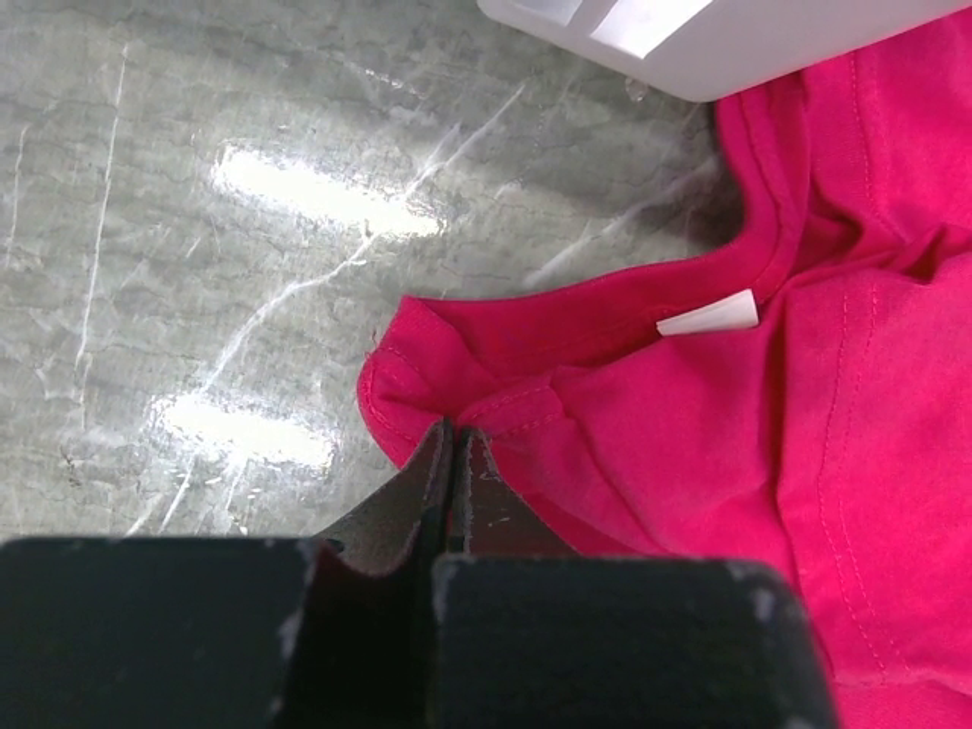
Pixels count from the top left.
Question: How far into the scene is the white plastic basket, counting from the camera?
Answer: 132 millimeters

